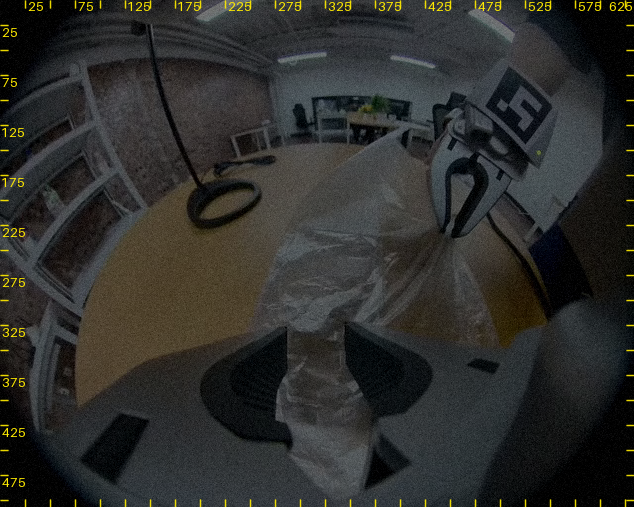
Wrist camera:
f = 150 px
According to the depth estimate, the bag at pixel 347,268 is 14.5 cm from the camera.
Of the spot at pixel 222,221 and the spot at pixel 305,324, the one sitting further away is the spot at pixel 222,221.
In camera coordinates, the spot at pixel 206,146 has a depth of 187.4 cm.
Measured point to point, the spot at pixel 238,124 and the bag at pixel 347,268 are 406.7 cm apart.
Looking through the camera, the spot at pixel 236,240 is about 18.8 cm away.
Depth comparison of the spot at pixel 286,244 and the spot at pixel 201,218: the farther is the spot at pixel 201,218.
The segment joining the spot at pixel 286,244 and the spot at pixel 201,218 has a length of 16.8 cm.
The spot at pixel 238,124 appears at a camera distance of 251.1 cm.
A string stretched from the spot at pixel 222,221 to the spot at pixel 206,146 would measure 292.0 cm.
